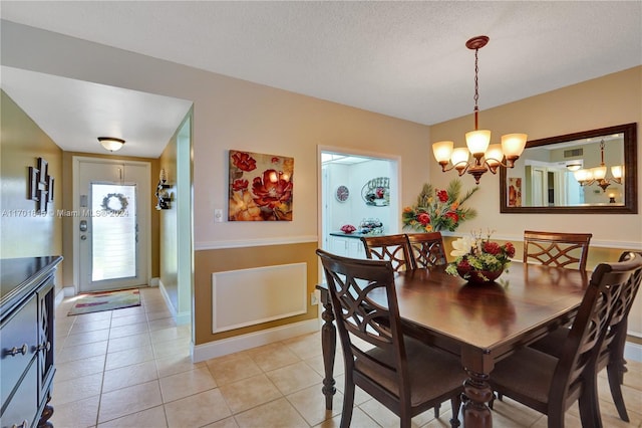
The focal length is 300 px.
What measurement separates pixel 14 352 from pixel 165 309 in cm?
324

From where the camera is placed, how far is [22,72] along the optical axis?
2031 mm

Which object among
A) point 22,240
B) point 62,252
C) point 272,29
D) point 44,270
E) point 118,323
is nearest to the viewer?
point 44,270

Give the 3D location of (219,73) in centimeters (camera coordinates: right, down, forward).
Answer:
(-90, -124, 265)

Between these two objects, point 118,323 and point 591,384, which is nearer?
point 591,384

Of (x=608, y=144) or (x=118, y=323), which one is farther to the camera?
(x=118, y=323)

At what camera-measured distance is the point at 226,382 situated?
2.24 m

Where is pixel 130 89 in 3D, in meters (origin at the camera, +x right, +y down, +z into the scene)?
(-1.46, -0.95, 2.30)

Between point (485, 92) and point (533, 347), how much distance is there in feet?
8.13

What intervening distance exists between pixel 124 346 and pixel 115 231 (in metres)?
2.75

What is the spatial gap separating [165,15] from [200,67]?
68cm

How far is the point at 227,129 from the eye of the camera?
8.82 feet

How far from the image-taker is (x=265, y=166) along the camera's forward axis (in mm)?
2861

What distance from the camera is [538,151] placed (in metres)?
3.20

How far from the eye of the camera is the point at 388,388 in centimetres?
136

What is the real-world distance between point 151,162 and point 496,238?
536cm

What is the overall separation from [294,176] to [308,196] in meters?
0.27

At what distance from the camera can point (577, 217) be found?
2914 mm

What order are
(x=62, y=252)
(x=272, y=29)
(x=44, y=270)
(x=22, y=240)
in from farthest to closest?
(x=62, y=252) → (x=22, y=240) → (x=272, y=29) → (x=44, y=270)

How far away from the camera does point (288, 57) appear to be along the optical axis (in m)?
2.38

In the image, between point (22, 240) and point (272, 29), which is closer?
point (272, 29)

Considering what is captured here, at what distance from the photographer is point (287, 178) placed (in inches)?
118

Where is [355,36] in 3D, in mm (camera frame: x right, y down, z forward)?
(242, -1238, 2096)
